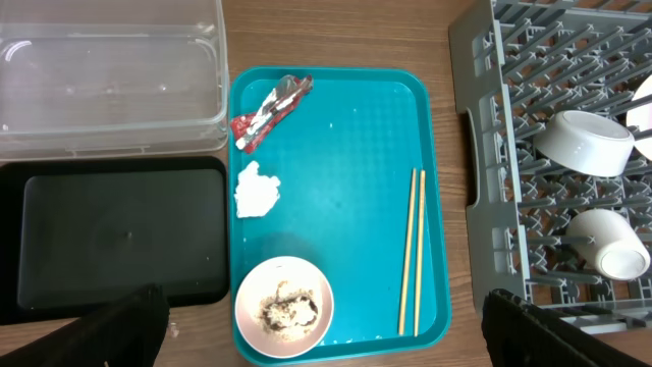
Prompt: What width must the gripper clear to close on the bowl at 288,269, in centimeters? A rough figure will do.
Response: It's about 12 cm across.

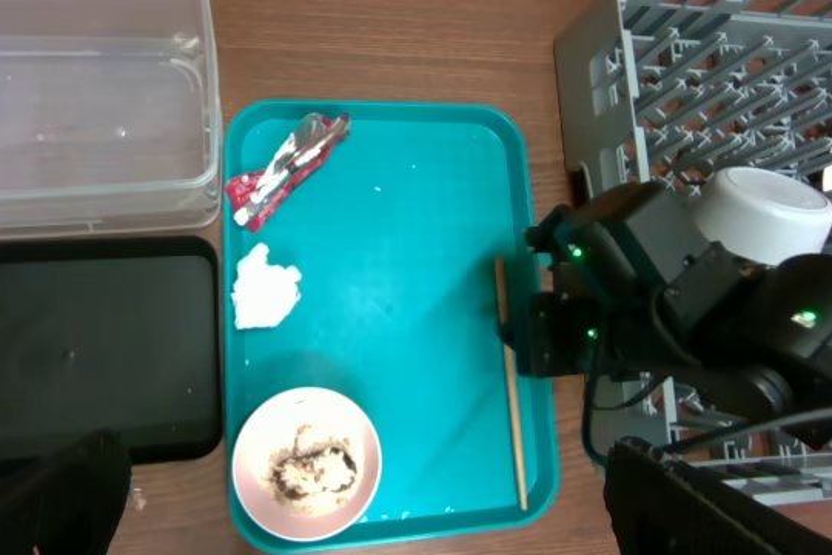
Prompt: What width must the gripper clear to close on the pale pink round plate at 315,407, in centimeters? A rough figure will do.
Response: It's about 12 cm across.

